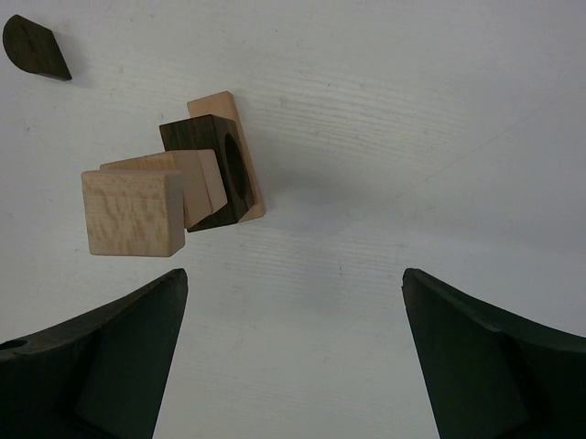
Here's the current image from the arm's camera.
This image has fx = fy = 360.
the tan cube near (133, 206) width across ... 3.2 cm
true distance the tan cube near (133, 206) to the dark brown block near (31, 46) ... 18.6 cm
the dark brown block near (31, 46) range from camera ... 22.3 cm
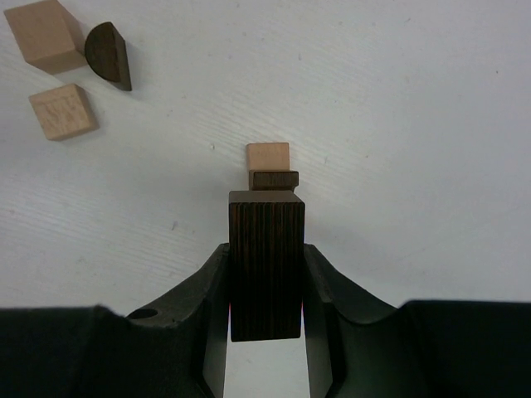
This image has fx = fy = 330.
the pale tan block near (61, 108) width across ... 3.2 cm
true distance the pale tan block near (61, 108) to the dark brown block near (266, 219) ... 16.6 cm
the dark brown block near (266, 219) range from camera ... 12.9 cm
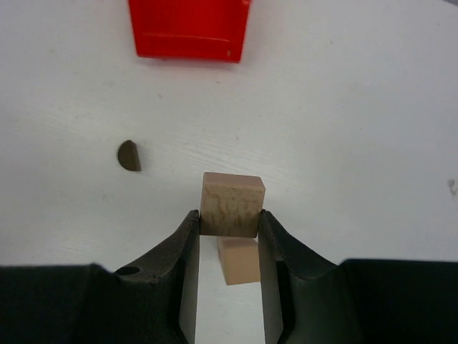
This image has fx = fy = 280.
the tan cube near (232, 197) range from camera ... 14.0 cm
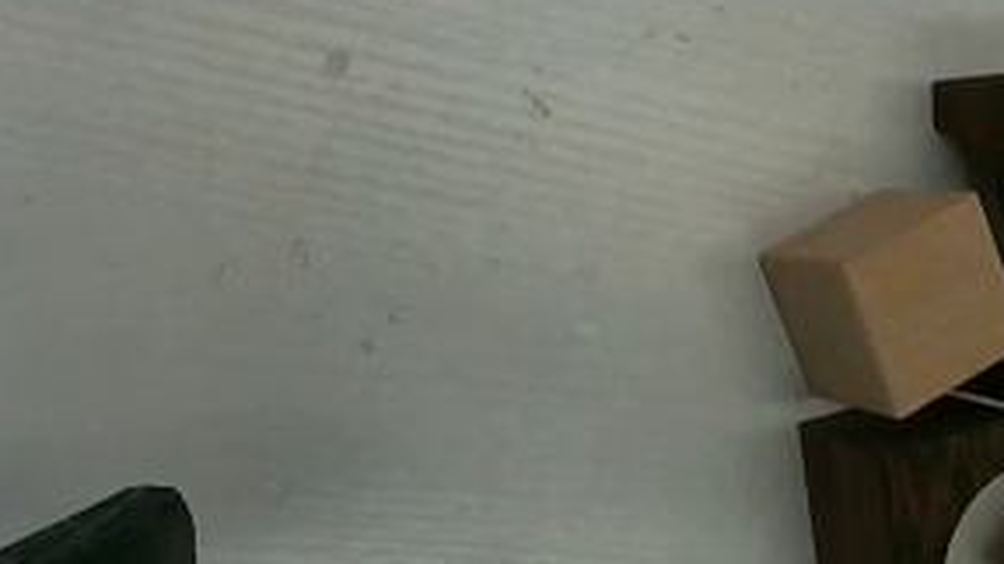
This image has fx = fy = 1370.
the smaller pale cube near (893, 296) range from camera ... 22.9 cm
